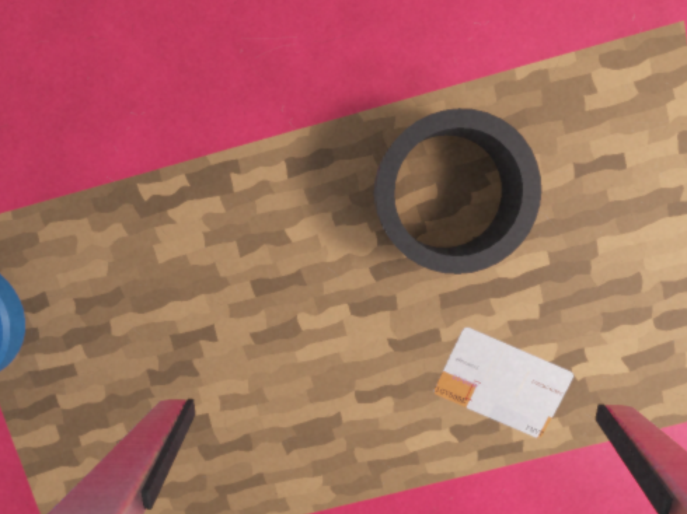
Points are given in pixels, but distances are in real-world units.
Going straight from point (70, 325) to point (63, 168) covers 0.111 m.
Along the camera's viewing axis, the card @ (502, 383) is 0.381 m out.
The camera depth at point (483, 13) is 0.351 m.
